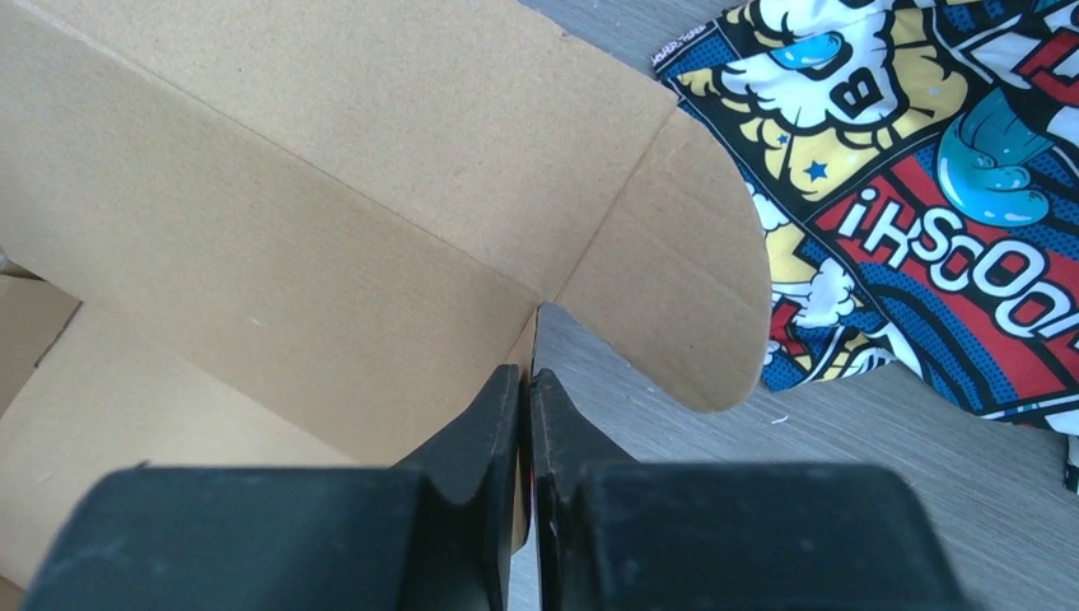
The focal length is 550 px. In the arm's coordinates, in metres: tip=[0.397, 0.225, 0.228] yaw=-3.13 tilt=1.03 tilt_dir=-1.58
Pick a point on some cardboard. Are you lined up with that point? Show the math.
Cardboard: at (316, 181)
Going straight down, the gripper lands at: (513, 390)
Error right in the image ≈ -0.058 m
Error up in the image ≈ 0.055 m
Image right, in the arm's axes = (cos(yaw), sin(yaw)) = (cos(-3.13), sin(-3.13)) = (-1.000, -0.012)
Image up, in the arm's axes = (-sin(yaw), cos(yaw)) = (0.012, -1.000)
Move = error right × image right + error up × image up = -0.058 × (-1.000, -0.012) + 0.055 × (0.012, -1.000) = (0.059, -0.054) m
Goal = tip + move = (0.397, 0.225) + (0.059, -0.054) = (0.456, 0.171) m
Distance to move = √(0.059² + (-0.054)²) = 0.080 m
Lined up (within 0.02 m)? 0.080 ≥ 0.02, so no
